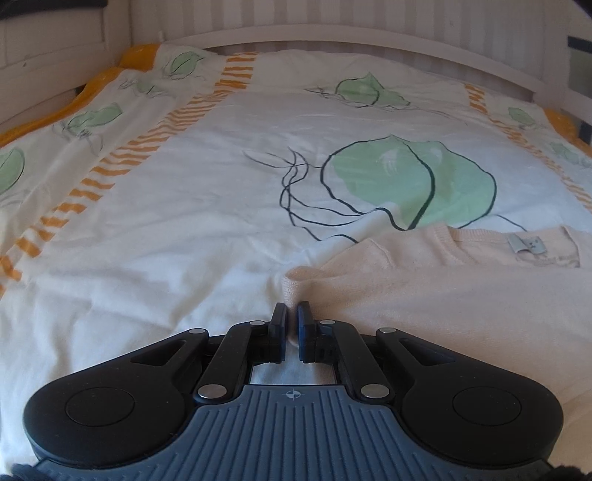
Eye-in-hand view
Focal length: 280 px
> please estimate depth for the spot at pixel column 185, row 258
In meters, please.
Approximately 0.196 m.
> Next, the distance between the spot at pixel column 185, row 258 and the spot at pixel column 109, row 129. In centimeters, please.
About 45.6 cm apart.
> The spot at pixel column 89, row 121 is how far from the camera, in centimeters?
About 42.7 cm.
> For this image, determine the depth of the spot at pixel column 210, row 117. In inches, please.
19.7 in or so.
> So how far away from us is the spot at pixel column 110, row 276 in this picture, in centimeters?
Estimated at 18.0 cm.
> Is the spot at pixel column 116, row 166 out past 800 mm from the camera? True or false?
false
